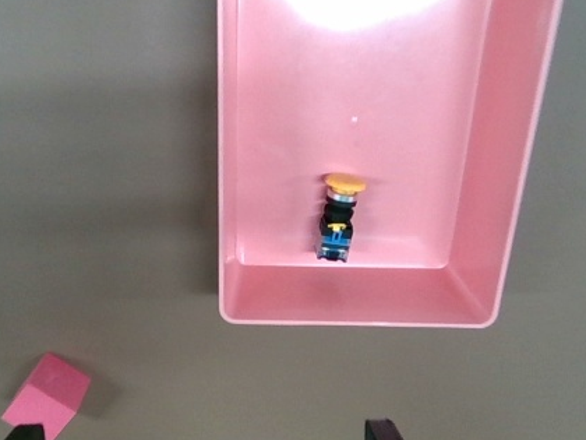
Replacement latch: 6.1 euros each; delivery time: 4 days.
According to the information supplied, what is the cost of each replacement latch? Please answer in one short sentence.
Each replacement latch costs 6.1 euros.
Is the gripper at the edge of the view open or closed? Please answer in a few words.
It appears to be open.
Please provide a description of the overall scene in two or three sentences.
A pink rectangular container rests on a plain grey surface, with a small object that has a yellow top and black and blue parts inside it. A pink block lies on the surface towards the lower left. Dark tips, apparently belonging to the gripper, are visible along the bottom edge of the view.
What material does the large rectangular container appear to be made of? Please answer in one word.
Plastic
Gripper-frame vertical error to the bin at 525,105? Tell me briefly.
Around 128 mm up, I think.
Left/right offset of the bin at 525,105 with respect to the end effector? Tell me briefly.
Estimate: 233 mm to the right.
